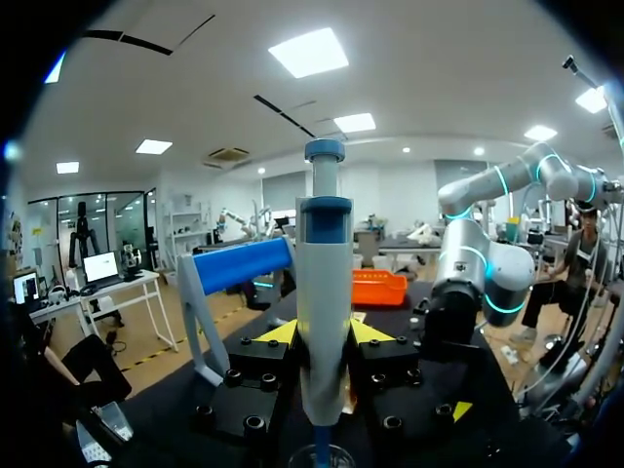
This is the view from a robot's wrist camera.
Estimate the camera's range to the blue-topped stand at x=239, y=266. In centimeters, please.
36.4 cm
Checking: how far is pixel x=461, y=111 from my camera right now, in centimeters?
212.3 cm
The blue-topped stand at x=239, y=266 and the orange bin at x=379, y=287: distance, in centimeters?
47.6 cm
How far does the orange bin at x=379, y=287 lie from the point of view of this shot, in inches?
26.4 in
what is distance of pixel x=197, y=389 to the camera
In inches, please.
11.1 in
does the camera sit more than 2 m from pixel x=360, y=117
Yes
